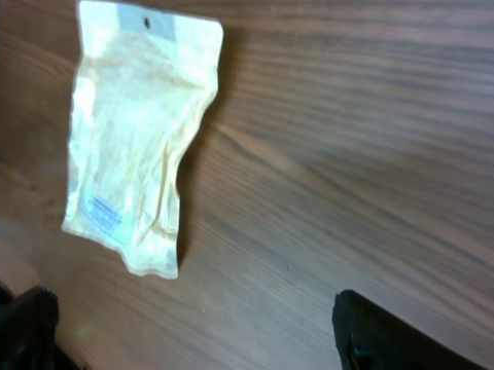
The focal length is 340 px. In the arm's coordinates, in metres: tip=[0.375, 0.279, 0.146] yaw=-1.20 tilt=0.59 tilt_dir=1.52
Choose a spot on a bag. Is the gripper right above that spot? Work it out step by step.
Bag: at (146, 81)
Spot straight below the gripper: (324, 195)
Gap right in the image ≈ -0.131 m
Gap up in the image ≈ 0.079 m
Image right, in the arm's axes = (cos(yaw), sin(yaw)) = (cos(-1.20), sin(-1.20)) = (0.362, -0.932)
Image up, in the arm's axes = (-sin(yaw), cos(yaw)) = (0.932, 0.362)
Move = gap right × image right + gap up × image up = -0.131 × (0.362, -0.932) + 0.079 × (0.932, 0.362) = (0.026, 0.151) m
Goal = tip + move = (0.375, 0.279) + (0.026, 0.151) = (0.401, 0.430) m
Distance to move = √(0.026² + 0.151²) = 0.153 m
Lined up (within 0.02 m)? 0.153 ≥ 0.02, so no
